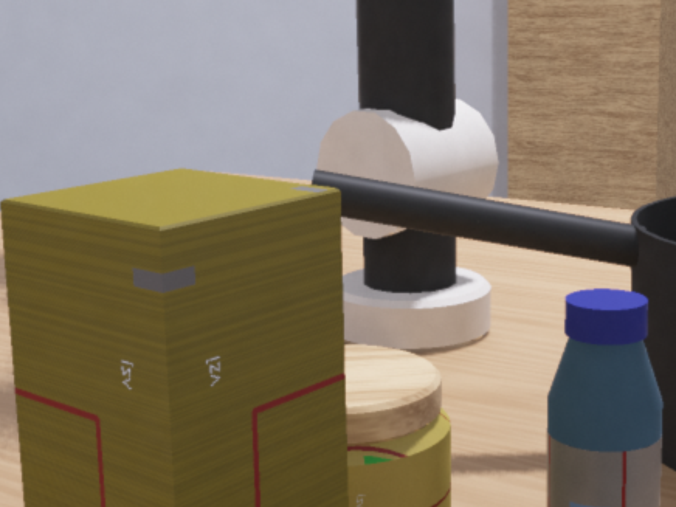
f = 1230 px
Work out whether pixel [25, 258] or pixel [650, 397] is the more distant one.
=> pixel [650, 397]
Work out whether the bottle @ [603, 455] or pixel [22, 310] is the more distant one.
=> bottle @ [603, 455]
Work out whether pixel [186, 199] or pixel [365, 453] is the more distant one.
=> pixel [365, 453]
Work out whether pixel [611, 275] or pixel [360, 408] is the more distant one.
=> pixel [611, 275]
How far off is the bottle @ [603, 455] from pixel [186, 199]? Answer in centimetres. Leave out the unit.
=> 19.5
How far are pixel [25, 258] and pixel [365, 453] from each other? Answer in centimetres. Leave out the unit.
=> 15.8
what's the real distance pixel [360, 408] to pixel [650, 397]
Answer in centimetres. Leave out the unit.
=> 10.5
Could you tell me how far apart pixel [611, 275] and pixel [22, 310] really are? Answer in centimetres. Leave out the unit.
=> 71.9
